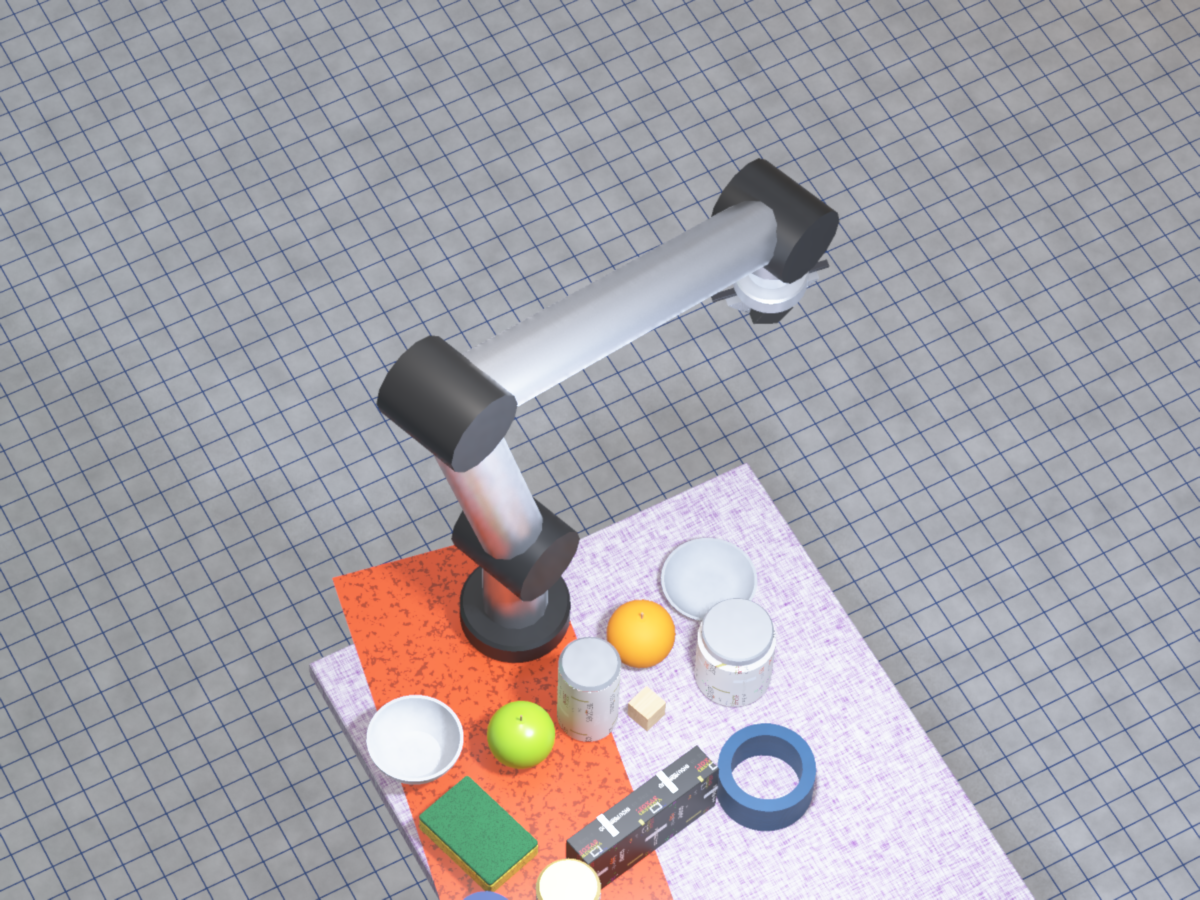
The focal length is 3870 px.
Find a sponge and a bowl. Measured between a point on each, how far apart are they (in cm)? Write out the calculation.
Sponge: pixel (478, 834), depth ≈ 406.3 cm
Bowl: pixel (415, 739), depth ≈ 414.8 cm
Offset in the image plane ≈ 11.7 cm
Depth offset = 414.8 − 406.3 = 8.5 cm
Distance = √(offset in the image plane² + depth offset²) = √(11.7² + 8.5²) = 14.5 cm
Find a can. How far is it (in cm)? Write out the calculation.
Location: (588, 689)
Edges: (558, 688), (619, 690)
Size in the image = √((619 − 558)² + (690 − 688)²) = 61 px
Real size ≈ 6.4 cm
Distance from the camera = focal length × real size / size in the image = 3870 × 6.4 / 61 = 406.0 cm
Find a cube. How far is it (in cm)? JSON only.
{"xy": [646, 708], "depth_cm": 414.6}
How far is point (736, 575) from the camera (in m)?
4.26
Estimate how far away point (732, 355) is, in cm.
543.4
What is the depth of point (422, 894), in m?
4.99
